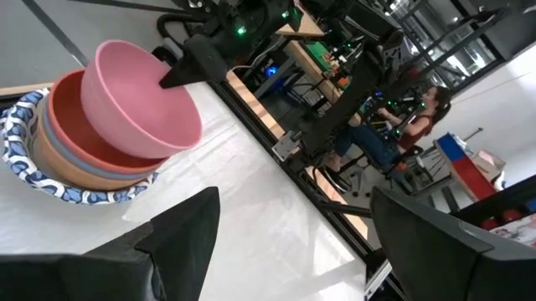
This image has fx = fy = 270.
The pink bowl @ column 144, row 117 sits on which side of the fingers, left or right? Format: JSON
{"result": "left"}

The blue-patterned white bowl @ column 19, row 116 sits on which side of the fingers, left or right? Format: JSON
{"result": "left"}

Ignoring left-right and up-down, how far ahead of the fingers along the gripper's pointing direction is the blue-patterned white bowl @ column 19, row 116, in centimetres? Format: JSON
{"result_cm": 21.8}

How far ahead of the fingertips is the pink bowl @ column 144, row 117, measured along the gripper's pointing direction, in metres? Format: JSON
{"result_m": 0.257}

